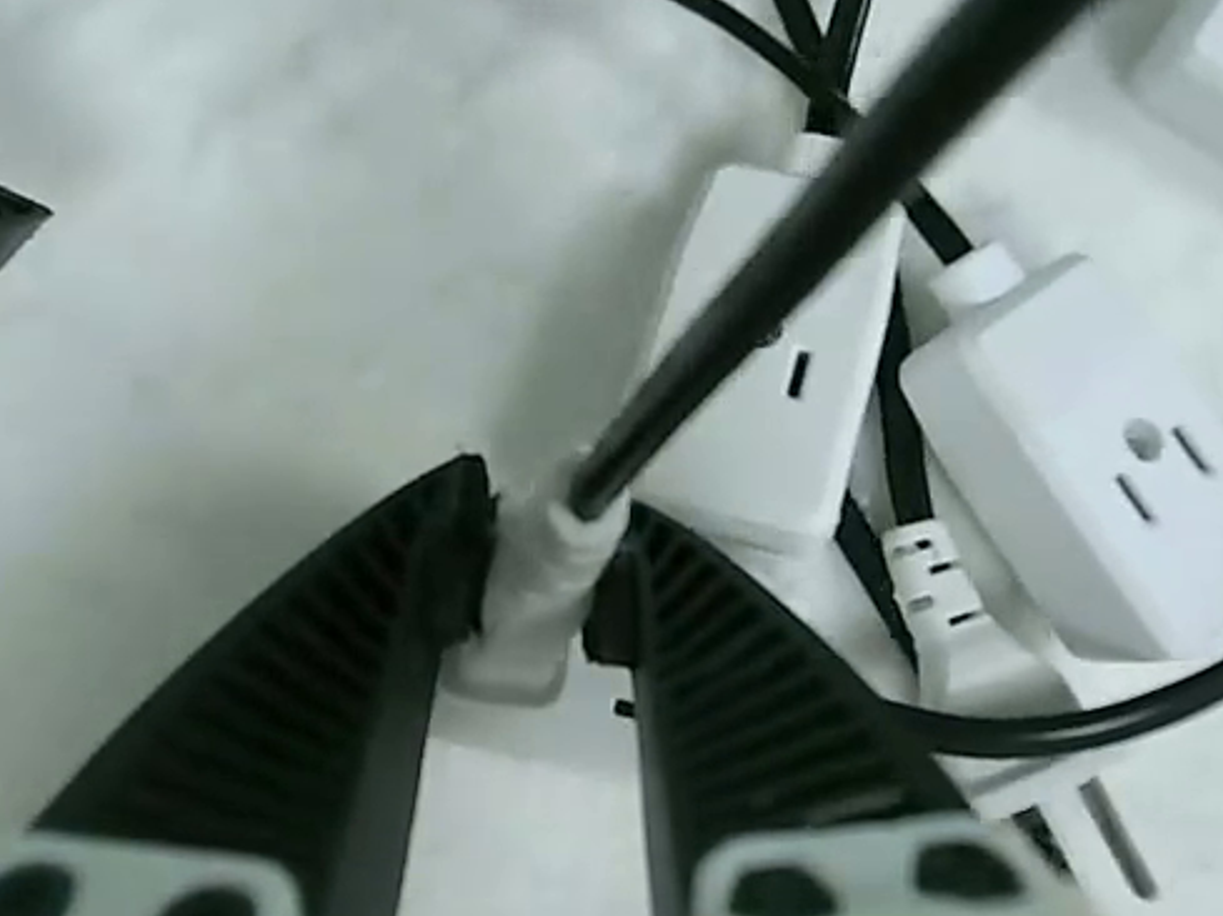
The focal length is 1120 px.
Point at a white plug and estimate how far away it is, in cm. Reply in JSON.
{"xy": [518, 641], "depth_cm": 12.8}
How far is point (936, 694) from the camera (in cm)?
15.4
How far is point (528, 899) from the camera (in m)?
0.147
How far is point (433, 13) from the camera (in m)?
0.168
